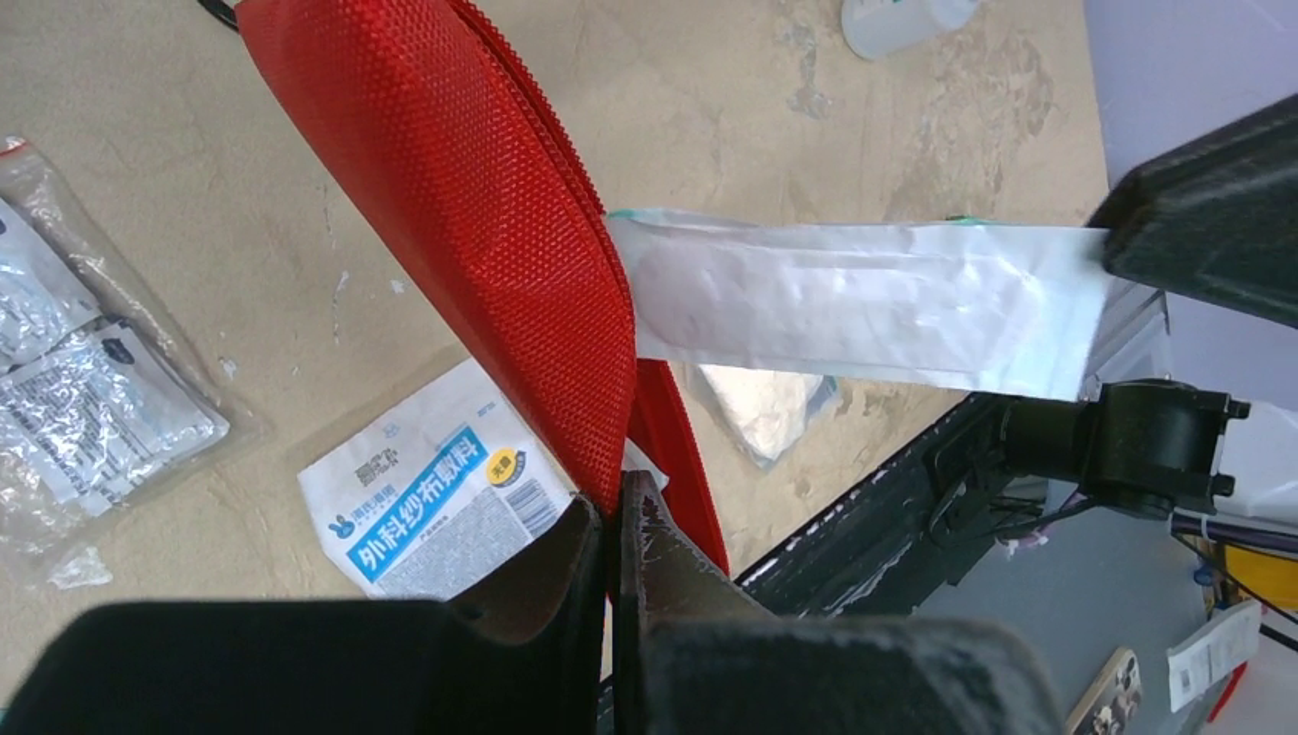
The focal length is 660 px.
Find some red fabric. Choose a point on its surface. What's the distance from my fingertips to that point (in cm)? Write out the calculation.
Where the fingertips would meet: at (624, 485), depth: about 14.8 cm
Red fabric: at (398, 80), depth: about 8.3 cm
Forward = object depth - fingertip depth = 8.3 - 14.8 = -6.5 cm
Right of the fingertips: about -2.5 cm
Down from the fingertips: about -6.2 cm
Total distance = sqrt(forward^2 + right^2 + down^2) = sqrt((-6.5)^2 + (-2.5)^2 + (-6.2)^2) = 9.3 cm
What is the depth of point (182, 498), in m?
0.248
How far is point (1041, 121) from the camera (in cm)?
54.1
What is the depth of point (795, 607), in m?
0.423
